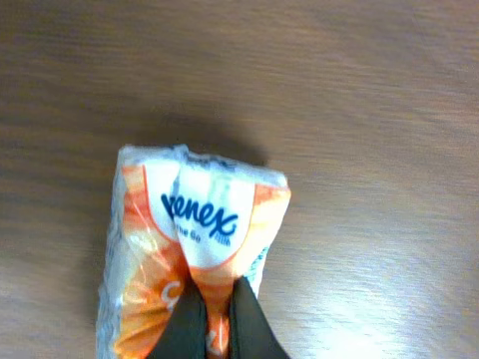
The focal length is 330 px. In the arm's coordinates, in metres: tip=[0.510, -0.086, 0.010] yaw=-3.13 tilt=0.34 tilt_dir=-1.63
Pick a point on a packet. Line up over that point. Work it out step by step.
Packet: pixel (199, 203)
Where the gripper would land: (217, 271)
Gap right in the image ≈ -0.005 m
Gap up in the image ≈ 0.029 m
Image right, in the arm's axes = (cos(yaw), sin(yaw)) = (cos(-3.13), sin(-3.13)) = (-1.000, -0.012)
Image up, in the arm's axes = (-sin(yaw), cos(yaw)) = (0.012, -1.000)
Move = gap right × image right + gap up × image up = -0.005 × (-1.000, -0.012) + 0.029 × (0.012, -1.000) = (0.005, -0.029) m
Goal = tip + move = (0.510, -0.086) + (0.005, -0.029) = (0.515, -0.115) m
Distance to move = √(0.005² + (-0.029)²) = 0.029 m
Lined up already (within 0.02 m)? 0.029 ≥ 0.02, so no
